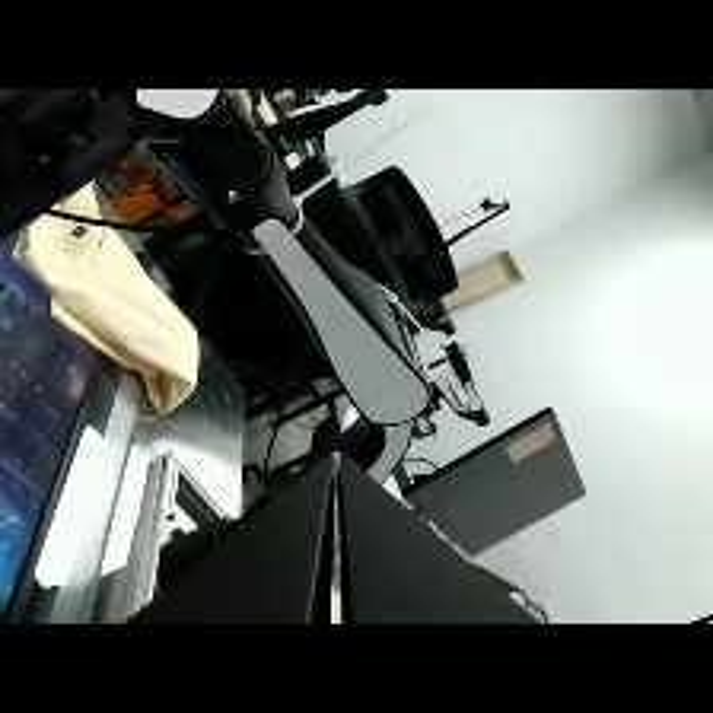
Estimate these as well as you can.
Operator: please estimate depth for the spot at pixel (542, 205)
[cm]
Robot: 529.5 cm
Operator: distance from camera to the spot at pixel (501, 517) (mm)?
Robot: 1919 mm
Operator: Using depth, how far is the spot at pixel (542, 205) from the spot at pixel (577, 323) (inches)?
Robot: 40.6 in
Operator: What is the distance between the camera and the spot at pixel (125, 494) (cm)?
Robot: 81.7 cm
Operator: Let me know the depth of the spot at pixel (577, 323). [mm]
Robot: 4716 mm
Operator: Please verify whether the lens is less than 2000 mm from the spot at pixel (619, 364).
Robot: No
